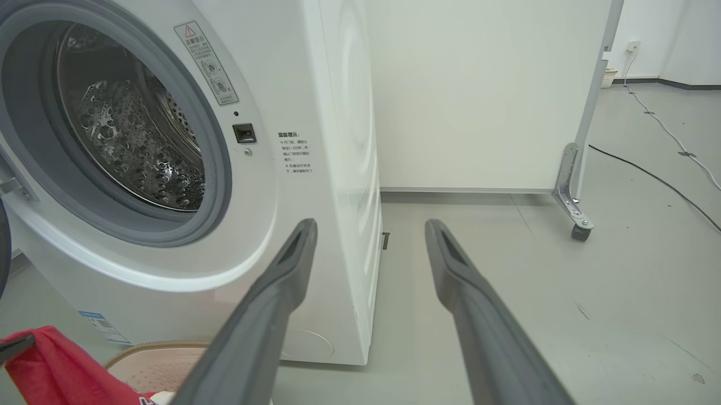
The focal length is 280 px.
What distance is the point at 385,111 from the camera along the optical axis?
30.95 inches

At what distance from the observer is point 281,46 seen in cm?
22.8

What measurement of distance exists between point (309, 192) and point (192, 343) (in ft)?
1.096

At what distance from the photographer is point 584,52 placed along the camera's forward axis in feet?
2.059

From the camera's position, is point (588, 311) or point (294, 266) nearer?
point (294, 266)

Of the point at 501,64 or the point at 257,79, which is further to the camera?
the point at 501,64

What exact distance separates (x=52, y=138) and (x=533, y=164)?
1053 mm

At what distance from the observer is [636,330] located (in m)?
0.504

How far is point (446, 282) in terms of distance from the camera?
87 millimetres

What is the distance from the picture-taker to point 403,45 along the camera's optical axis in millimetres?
685

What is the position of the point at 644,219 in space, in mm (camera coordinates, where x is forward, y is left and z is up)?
(775, -847, 13)

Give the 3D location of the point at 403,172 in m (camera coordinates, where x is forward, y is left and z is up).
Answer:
(0.882, -0.144, 0.163)

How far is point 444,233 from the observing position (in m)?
0.103

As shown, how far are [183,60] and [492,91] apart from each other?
71.3 cm

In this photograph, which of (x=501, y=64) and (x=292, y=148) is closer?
(x=292, y=148)

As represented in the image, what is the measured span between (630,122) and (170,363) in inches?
87.52

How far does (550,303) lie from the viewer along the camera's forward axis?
0.584 meters
